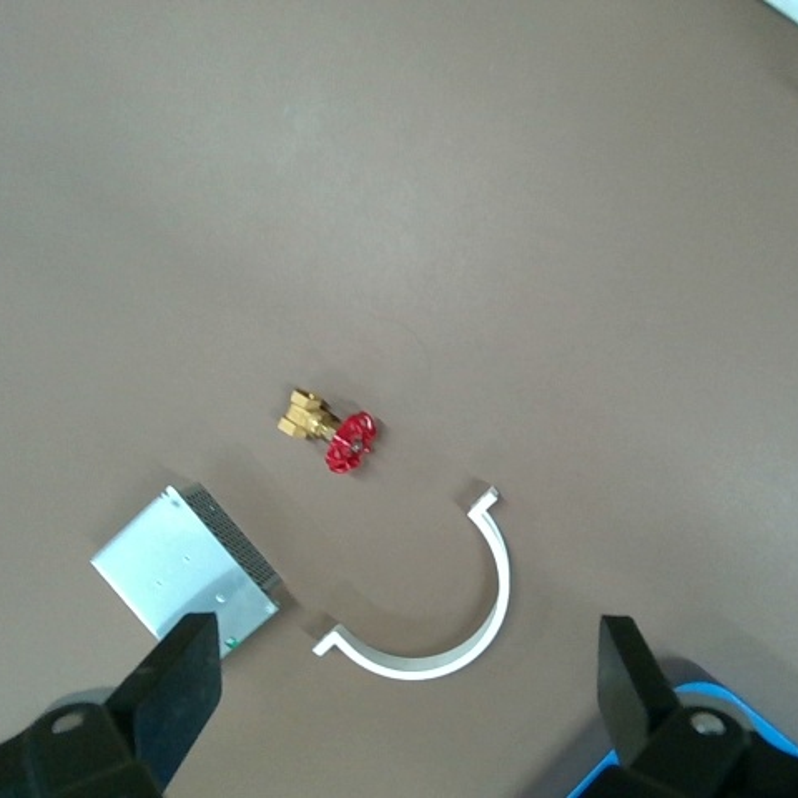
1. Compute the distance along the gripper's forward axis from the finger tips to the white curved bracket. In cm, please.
34.1 cm from the fingertips.
